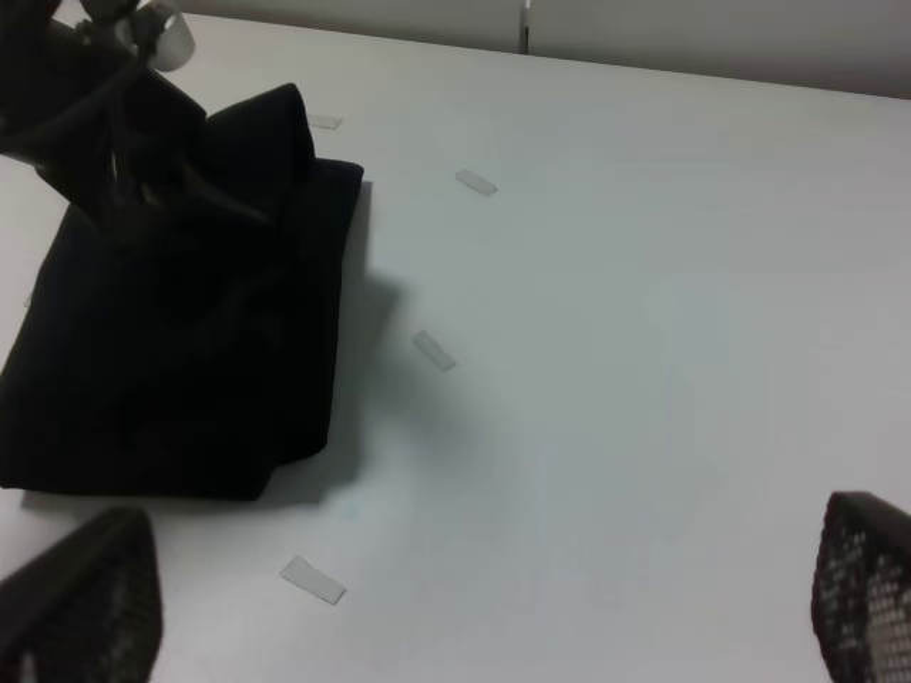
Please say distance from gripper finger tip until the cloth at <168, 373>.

323 millimetres

